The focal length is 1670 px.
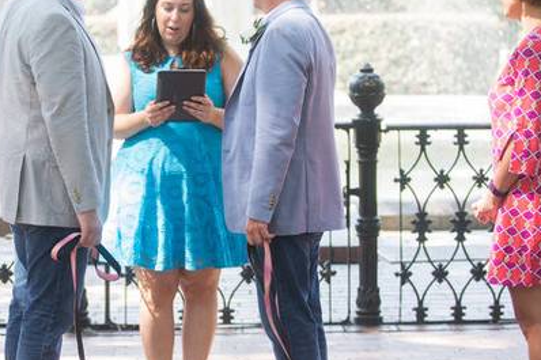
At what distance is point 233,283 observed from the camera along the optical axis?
10851 mm

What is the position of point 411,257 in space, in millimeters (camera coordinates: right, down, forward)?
(941, 520, 11281)

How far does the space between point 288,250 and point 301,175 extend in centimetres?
27

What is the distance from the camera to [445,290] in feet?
34.6

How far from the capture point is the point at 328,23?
2894 centimetres

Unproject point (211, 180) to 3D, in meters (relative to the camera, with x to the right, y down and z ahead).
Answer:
(-0.22, 0.00, 6.29)

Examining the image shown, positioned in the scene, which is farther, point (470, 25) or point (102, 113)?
point (470, 25)

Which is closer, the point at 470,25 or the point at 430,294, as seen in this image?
the point at 430,294

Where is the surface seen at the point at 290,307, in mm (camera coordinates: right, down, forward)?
(68, 447, 5853)

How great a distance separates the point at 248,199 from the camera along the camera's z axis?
5.78m

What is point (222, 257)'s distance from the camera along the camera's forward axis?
6232mm

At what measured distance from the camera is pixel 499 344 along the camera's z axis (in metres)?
8.73

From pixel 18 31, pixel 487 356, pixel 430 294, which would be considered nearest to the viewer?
pixel 18 31

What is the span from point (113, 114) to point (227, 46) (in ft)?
1.89

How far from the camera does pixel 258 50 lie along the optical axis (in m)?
5.76

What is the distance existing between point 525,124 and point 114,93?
1587mm

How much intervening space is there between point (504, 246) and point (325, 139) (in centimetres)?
76

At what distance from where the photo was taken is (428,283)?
10.3m

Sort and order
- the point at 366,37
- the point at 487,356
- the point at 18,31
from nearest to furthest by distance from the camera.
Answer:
the point at 18,31
the point at 487,356
the point at 366,37

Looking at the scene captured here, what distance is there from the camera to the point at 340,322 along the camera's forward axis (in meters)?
9.25

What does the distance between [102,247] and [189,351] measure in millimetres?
524

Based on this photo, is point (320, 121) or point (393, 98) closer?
point (320, 121)

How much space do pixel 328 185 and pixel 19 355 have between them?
1.27m
